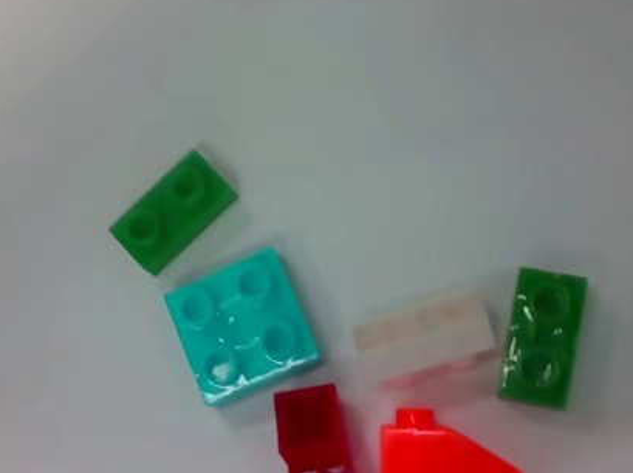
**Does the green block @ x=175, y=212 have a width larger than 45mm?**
nope

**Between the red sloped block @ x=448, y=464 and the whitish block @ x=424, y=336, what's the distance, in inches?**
Somewhere around 1.2in.

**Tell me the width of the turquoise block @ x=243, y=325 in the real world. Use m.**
It's about 0.032m across.

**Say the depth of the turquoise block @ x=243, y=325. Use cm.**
23.3cm or so.

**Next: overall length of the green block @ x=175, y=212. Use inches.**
It's about 1.2in long.

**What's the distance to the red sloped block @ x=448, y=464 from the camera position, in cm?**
21.5cm or so.

